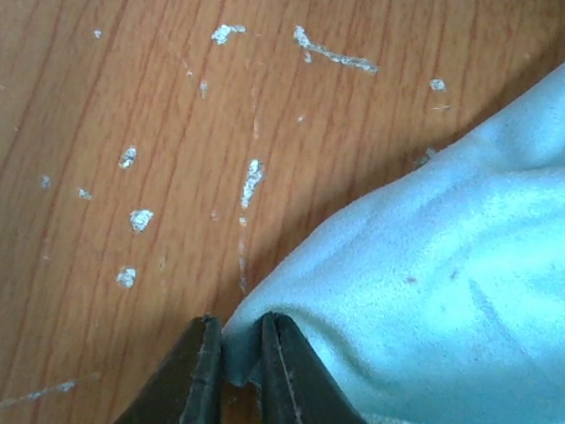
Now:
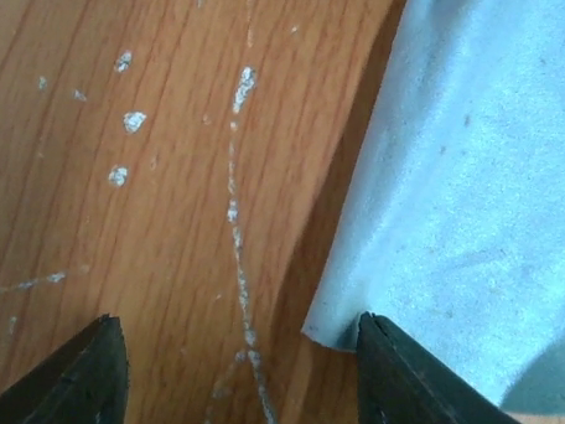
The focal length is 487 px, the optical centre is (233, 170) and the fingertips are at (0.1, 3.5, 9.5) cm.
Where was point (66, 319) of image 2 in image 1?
out of view
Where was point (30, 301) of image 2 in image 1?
[39, 413]
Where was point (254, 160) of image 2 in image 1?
[265, 256]
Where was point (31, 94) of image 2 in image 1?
[35, 194]
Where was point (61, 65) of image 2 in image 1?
[64, 162]
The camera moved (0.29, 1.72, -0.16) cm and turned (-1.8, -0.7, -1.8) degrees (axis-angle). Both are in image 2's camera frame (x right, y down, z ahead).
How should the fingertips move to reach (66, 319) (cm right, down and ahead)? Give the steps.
Match in image 1: out of view, so can't triangulate
Estimated depth ~ 9.9 cm
Right of the camera = (x - centre x) * depth / focal length = (66 - 233) * 9.9 / 487 = -3.4 cm
Down from the camera = (y - centre y) * depth / focal length = (319 - 170) * 9.9 / 487 = 3.0 cm
From the fingertips = (right, down, depth) - fingertips = (-3.4, 3.0, 9.9) - (0.1, 3.5, 9.5) = (-3.5, -0.5, 0.4) cm
Between the fingers? maybe
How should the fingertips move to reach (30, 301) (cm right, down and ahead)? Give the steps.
Match in image 1: (39, 413)
Lens distortion: small
With the camera's turn undone = (39, 413) rotated by (1.8, 0.7, 1.8) degrees = (42, 387)
Shift in y = 387 - 301 = 86 px
Pixels from centre = 387 - 170 = 217 px
Depth = (focal length * move down - pixels from centre * move ahead) / shift = (487 * 1.72 - 217 * (-0.16)) / 86 = (837.64 - (-34.72)) / 86 = 872.36 / 86 = 10.1 cm
Right of the camera = (x - centre x) * depth / focal length = (30 - 233) * 10.1 / 487 = -4.2 cm
Down from the camera = (y - centre y) * depth / focal length = (301 - 170) * 10.1 / 487 = 2.7 cm
From the fingertips = (right, down, depth) - fingertips = (-4.2, 2.7, 10.1) - (0.1, 3.5, 9.5) = (-4.3, -0.8, 0.6) cm
Between the fingers? maybe
